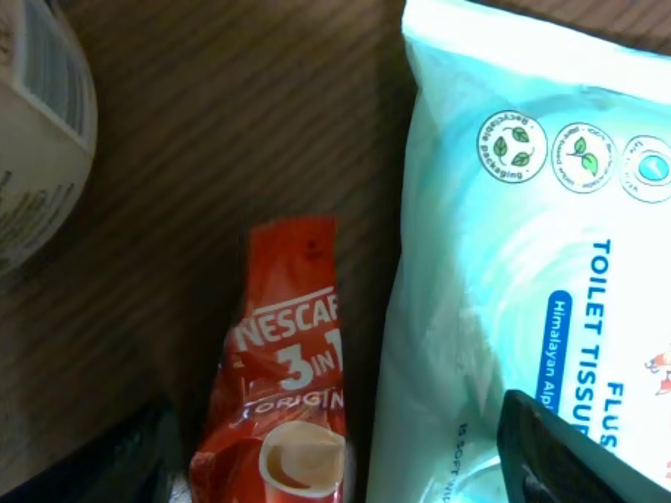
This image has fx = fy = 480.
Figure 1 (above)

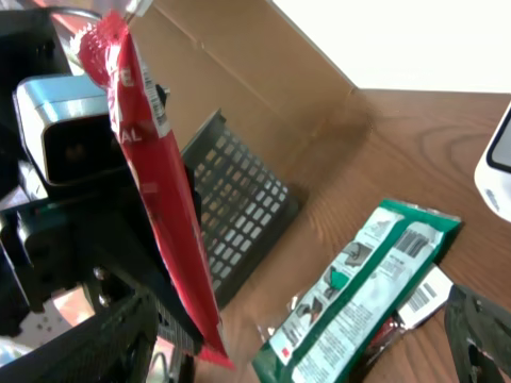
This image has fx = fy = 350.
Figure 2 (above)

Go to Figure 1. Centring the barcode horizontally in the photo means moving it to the right.
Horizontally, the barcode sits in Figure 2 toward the right.
